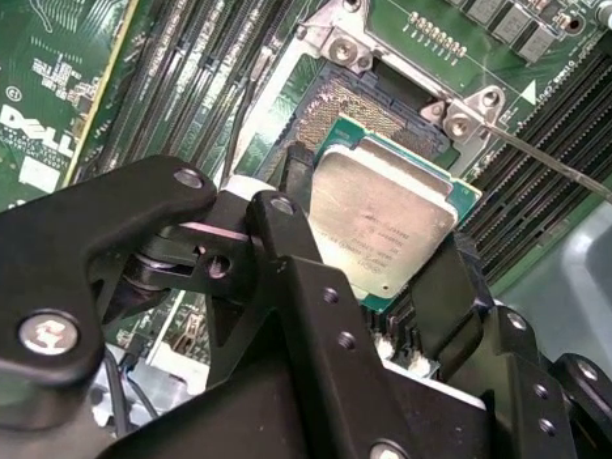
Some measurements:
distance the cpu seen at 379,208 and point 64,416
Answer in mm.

Estimated: 100 mm.

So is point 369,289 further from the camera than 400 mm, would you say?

no

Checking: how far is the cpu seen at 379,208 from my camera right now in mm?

Approximately 146 mm.

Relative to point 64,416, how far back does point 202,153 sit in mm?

124 mm behind.

